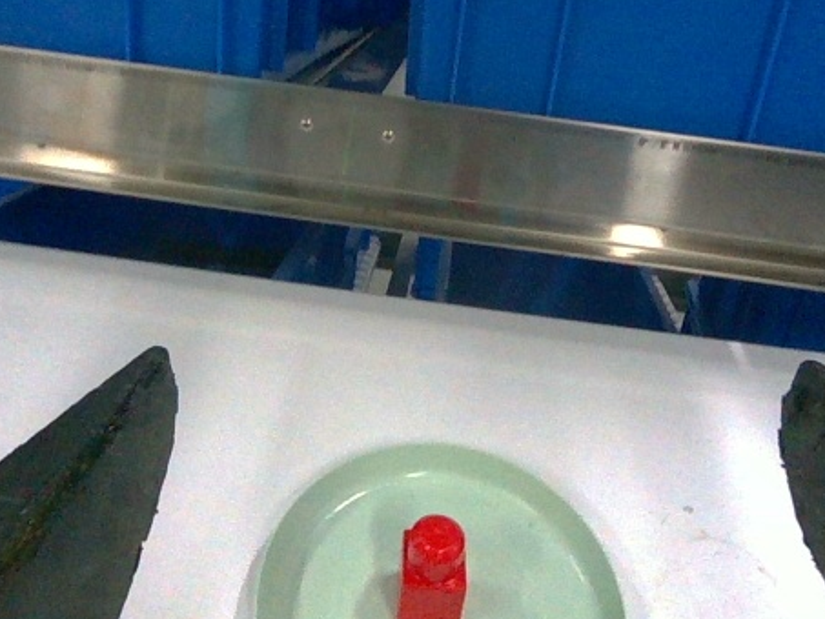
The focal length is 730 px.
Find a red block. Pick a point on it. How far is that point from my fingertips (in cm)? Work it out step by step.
Where the fingertips would meet: at (477, 375), depth ≈ 10.1 cm
Red block: at (430, 603), depth ≈ 34.0 cm
Ahead = object depth - fingertip depth = 34.0 - 10.1 = 23.9 cm
Right of the fingertips ≈ -0.1 cm
Down from the fingertips ≈ 16.2 cm
Distance = sqrt(ahead^2 + right^2 + down^2) = sqrt(23.9^2 + (-0.1)^2 + 16.2^2) = 28.9 cm
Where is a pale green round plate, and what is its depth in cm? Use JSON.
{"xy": [539, 568], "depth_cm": 39.0}
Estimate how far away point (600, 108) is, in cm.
48.5
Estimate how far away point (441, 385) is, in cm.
51.3
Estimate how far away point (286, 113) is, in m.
0.491
